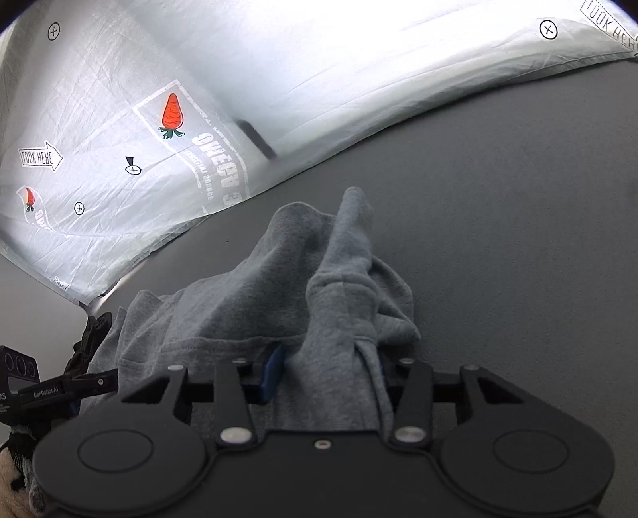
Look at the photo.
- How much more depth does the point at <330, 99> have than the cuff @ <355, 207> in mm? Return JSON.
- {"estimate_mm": 117}
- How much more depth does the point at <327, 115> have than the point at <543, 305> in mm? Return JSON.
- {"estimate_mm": 155}
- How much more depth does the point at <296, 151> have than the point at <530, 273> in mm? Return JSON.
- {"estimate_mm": 179}
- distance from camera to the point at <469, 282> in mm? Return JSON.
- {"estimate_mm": 173}
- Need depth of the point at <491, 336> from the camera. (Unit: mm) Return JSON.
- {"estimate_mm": 148}
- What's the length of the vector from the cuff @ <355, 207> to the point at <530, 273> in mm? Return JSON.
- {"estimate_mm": 118}
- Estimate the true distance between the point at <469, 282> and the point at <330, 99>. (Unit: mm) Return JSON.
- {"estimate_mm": 234}
